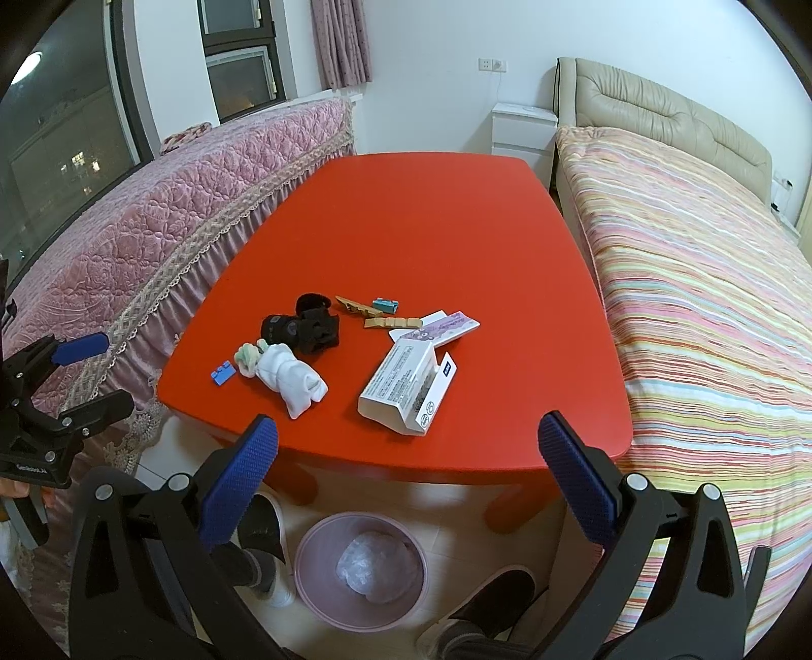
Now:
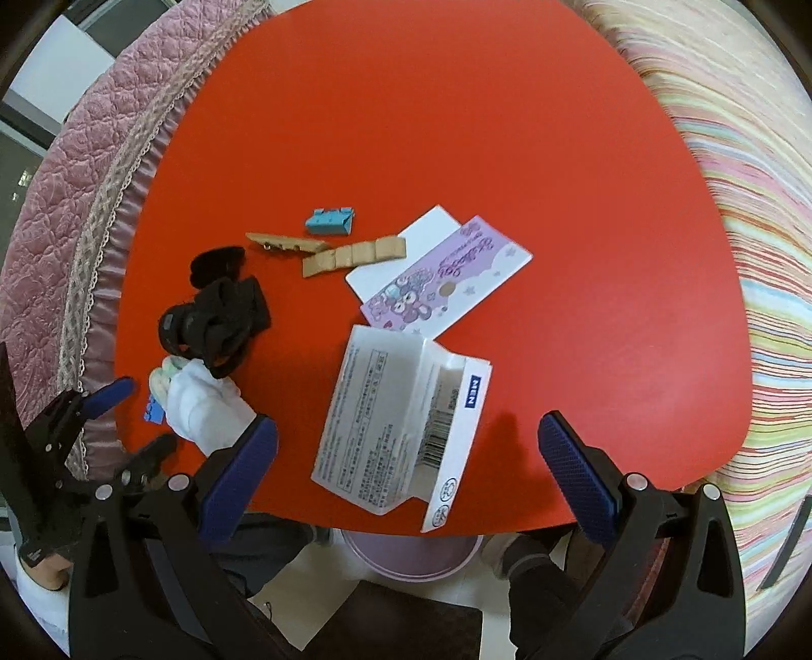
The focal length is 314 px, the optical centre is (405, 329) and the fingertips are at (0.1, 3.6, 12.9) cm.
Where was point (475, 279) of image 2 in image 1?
[453, 329]
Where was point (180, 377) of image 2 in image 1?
[279, 346]
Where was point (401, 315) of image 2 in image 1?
[419, 338]
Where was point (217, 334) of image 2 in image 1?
[318, 330]
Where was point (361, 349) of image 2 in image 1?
[400, 345]
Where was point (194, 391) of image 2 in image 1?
[287, 355]
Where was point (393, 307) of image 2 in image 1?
[416, 336]
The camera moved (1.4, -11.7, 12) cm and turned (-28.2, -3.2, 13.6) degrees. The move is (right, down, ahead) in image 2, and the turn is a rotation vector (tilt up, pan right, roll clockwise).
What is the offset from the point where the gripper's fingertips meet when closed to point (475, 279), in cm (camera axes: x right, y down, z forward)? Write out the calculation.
In image 1: (453, 329)
Lens distortion: small
Without the rotation = (453, 329) rotated by (28.2, 3.2, -13.6) degrees = (458, 145)
Disparity in y = 145 − 279 = -134 px
Pixels from centre = 145 − 329 = -184 px
Depth = (focal length × move down − pixels from centre × move ahead) / disparity = (314 × (-11.7) − (-184) × 12) / (-134) = (-3673.8 − (-2208)) / (-134) = -1465.8 / (-134) = 10.9 cm
Right of the camera = (x − centre x) × depth / focal length = (475 − 405) × 10.9 / 314 = 2.4 cm
Down from the camera = (y − centre y) × depth / focal length = (279 − 329) × 10.9 / 314 = -1.7 cm
Offset = (right, down, depth) − fingertips = (2.4, -1.7, 10.9) − (0.1, 3.6, 12.9) = (2.3, -5.3, -2.0) cm
Would closing now pinch that exact spot? no
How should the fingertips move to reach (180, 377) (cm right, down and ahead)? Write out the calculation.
In image 1: (279, 346)
Lens distortion: significant, but it mostly cancels in the depth
Without the rotation = (279, 346) rotated by (28.2, 3.2, -13.6) degrees = (279, 216)
Disparity in y = 216 − 377 = -161 px
Pixels from centre = 216 − 329 = -113 px
Depth = (focal length × move down − pixels from centre × move ahead) / disparity = (314 × (-11.7) − (-113) × 12) / (-161) = (-3673.8 − (-1356)) / (-161) = -2317.8 / (-161) = 14.4 cm
Right of the camera ≈ -12.9 cm
Down from the camera ≈ 2.7 cm
Offset = (right, down, depth) − fingertips = (-12.9, 2.7, 14.4) − (0.1, 3.6, 12.9) = (-13.0, -0.9, 1.5) cm
Would closing now pinch that exact spot? no
